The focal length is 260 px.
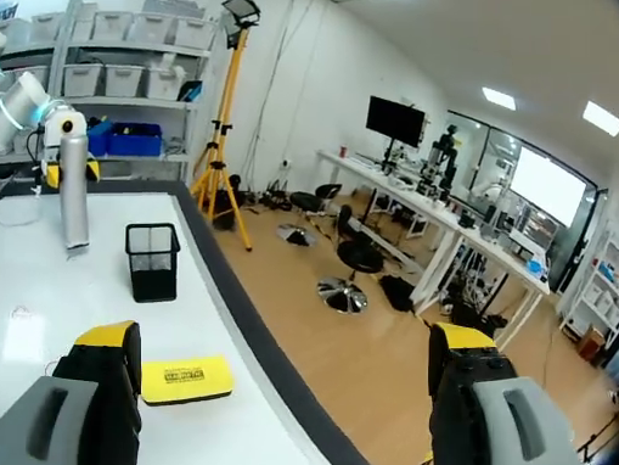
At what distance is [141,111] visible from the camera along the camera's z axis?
68.28 inches

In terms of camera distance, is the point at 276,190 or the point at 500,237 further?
the point at 276,190

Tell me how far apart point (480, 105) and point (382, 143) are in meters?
2.73

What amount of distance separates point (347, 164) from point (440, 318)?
5.053 feet

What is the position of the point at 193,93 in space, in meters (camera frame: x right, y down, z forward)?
(-0.864, -1.058, 1.599)

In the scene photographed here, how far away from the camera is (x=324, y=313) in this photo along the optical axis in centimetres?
157.4

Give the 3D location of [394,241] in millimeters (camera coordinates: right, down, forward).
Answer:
(1037, 119, 3005)

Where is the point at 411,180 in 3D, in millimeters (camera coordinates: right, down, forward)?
(880, -427, 2041)

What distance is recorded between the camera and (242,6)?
1125mm

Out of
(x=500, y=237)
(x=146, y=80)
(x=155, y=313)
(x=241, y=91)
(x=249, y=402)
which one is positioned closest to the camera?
(x=249, y=402)

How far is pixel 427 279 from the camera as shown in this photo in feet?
5.74

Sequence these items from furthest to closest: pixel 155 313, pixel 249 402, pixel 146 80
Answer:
pixel 146 80 → pixel 155 313 → pixel 249 402

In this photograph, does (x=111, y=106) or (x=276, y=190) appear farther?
(x=276, y=190)

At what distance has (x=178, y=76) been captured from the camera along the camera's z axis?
1.38 m

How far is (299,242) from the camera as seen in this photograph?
7.477ft

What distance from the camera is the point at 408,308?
1.80 m

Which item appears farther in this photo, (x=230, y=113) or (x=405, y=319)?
(x=230, y=113)

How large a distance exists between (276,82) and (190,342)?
2753mm

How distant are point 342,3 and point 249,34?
4.417 ft

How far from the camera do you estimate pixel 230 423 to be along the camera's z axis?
22.3cm

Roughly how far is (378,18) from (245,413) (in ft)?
12.36

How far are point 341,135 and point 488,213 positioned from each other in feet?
7.08

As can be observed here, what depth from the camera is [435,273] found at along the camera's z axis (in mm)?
1755
